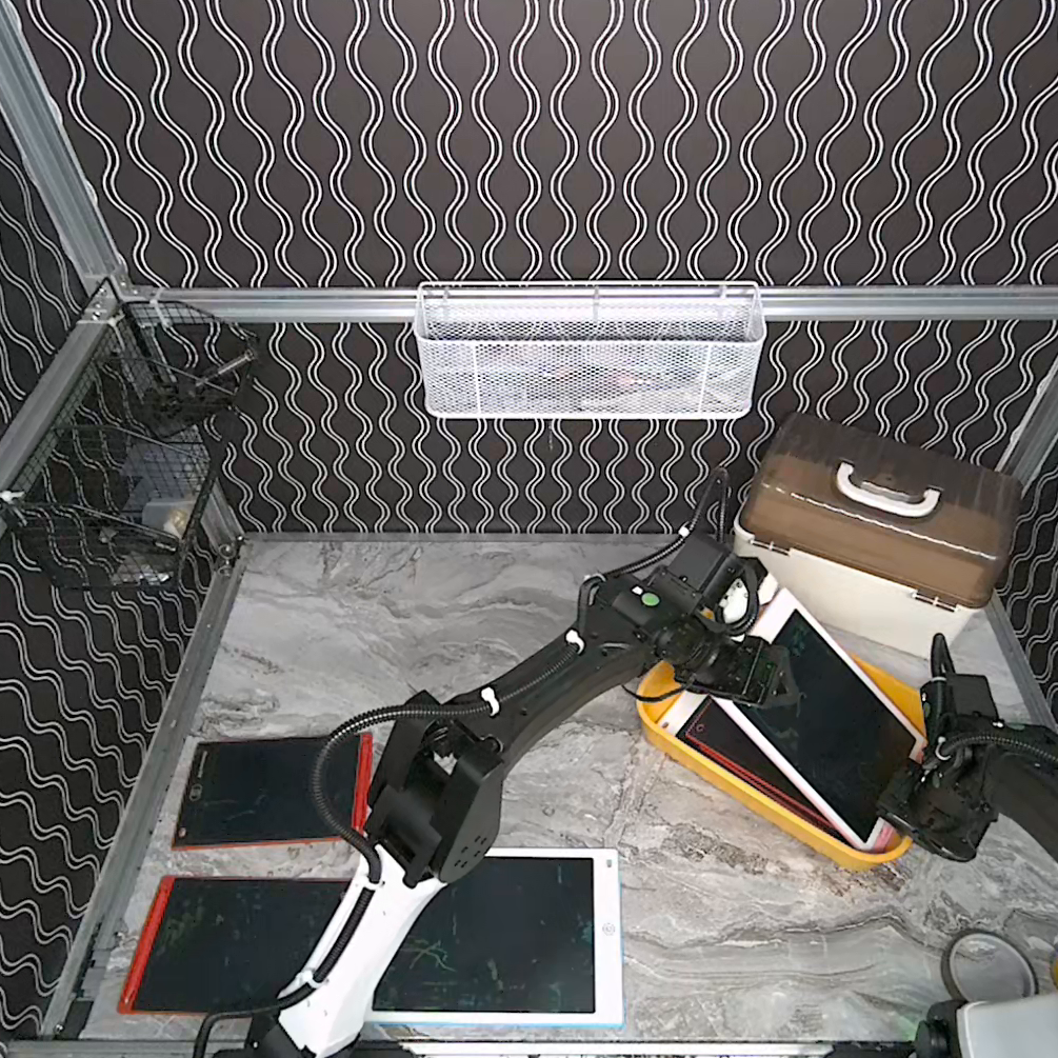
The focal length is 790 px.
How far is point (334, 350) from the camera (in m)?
1.032
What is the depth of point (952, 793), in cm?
72.3
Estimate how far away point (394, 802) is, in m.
0.600
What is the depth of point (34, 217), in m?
0.822
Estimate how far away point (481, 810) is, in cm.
54.9
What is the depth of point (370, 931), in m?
0.614
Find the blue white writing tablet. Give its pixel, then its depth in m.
(538, 938), 0.855 m
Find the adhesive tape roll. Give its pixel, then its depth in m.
(978, 963), 0.835 m
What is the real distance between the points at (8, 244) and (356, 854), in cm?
72.6
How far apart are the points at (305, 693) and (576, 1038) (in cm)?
55.0
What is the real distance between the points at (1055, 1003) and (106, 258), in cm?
115.2
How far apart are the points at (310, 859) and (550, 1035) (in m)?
0.333
